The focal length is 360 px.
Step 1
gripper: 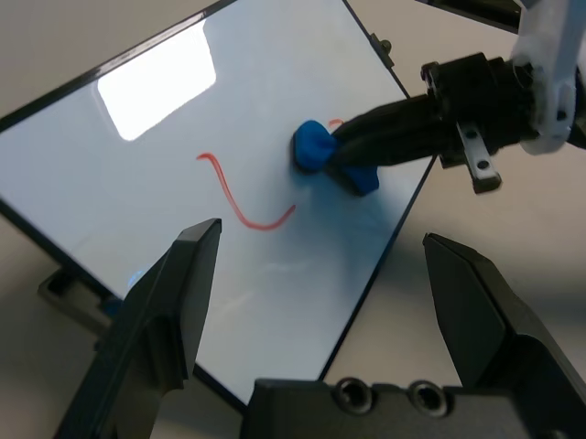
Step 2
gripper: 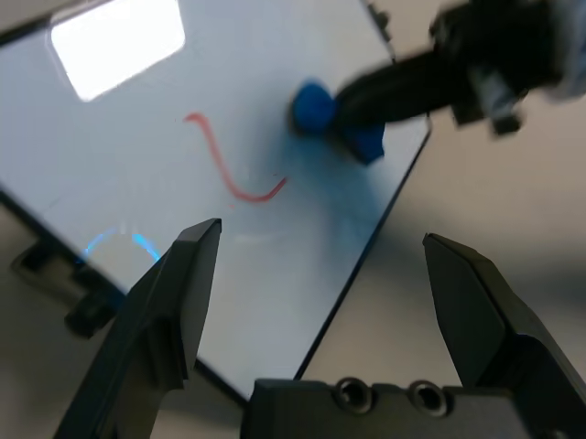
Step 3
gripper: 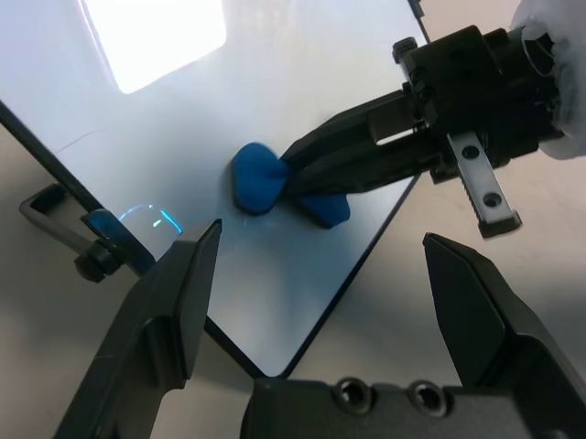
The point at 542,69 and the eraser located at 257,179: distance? 5.2 inches
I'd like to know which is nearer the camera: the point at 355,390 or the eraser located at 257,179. The point at 355,390
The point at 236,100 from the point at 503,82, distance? 5.0 inches
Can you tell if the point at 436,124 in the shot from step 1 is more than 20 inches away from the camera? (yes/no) No
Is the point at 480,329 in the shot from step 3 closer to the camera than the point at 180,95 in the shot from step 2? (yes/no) Yes
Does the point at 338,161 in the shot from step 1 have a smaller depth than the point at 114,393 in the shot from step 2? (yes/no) No
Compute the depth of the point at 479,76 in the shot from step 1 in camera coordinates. 8.6 inches
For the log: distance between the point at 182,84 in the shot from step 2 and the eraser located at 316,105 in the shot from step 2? 3.3 inches
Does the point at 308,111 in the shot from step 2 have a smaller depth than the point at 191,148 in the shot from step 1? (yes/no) No
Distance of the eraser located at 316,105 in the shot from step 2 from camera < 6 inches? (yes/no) No
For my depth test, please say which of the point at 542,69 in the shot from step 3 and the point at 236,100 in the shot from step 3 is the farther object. The point at 236,100 in the shot from step 3
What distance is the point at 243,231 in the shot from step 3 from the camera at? 7.7 inches
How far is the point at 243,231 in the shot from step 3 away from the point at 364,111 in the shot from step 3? 3.5 inches
